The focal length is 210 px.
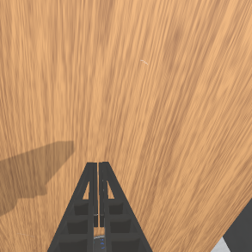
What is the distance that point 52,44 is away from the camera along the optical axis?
0.12m

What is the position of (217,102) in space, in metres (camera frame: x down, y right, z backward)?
(-0.017, 0.066, -0.166)

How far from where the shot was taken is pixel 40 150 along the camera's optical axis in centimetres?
16.7

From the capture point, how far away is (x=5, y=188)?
184 millimetres

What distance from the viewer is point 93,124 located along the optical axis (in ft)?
0.53

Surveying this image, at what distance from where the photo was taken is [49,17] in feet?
0.39

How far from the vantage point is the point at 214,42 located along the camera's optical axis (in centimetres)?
14.1

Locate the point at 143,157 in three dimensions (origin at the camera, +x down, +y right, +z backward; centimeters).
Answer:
(2.8, 1.5, -18.6)

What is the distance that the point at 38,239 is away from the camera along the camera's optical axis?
0.23 metres

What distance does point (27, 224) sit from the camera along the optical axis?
21.7cm

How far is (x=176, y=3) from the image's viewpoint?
126 mm

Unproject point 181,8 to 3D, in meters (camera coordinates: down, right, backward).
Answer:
(-0.068, 0.031, -0.128)
